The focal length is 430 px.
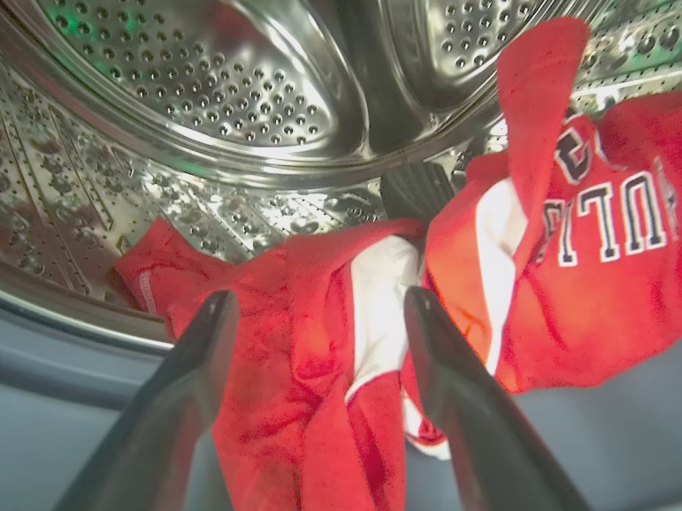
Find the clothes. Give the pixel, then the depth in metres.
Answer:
(302, 416), 0.141 metres

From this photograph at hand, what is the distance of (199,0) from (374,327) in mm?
329

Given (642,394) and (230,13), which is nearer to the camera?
(642,394)

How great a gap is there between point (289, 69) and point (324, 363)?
0.313 meters

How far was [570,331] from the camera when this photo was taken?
4.79 inches

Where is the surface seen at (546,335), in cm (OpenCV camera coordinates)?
(5.9, 2.3, 12.6)

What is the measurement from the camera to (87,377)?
0.169 meters

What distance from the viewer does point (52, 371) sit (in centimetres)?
16.4

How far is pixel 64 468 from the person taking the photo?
14.0 centimetres

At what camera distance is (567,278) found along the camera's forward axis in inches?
4.81

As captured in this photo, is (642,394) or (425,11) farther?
(425,11)

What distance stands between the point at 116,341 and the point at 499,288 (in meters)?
0.164

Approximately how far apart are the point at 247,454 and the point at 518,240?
107 millimetres

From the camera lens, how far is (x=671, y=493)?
0.379 ft

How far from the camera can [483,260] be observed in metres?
0.124

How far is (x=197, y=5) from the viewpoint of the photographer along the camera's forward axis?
342 mm

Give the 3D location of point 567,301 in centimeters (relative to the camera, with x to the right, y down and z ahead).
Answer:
(6.3, 1.3, 12.2)
